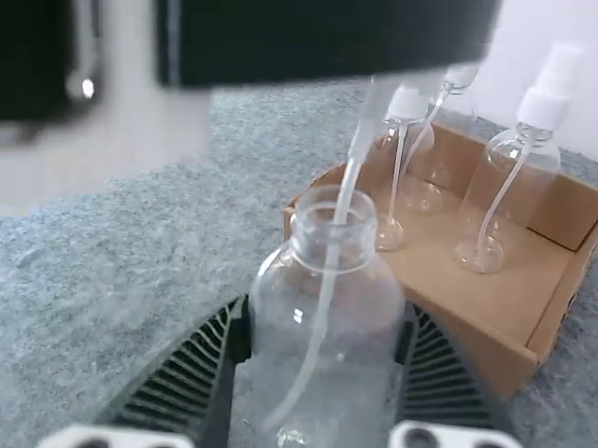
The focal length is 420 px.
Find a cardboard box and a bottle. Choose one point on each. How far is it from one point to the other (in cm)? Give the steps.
Cardboard box: at (505, 315), depth ≈ 26.7 cm
Bottle: at (356, 310), depth ≈ 10.7 cm
Gap in the image plane ≈ 11.8 cm
Depth gap = 26.7 − 10.7 = 16.0 cm
Total distance = √(gap in the image plane² + depth gap²) = √(11.8² + 16.0²) = 19.9 cm
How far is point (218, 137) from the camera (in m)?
0.39
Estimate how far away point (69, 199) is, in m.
0.33
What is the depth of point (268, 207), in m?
0.33
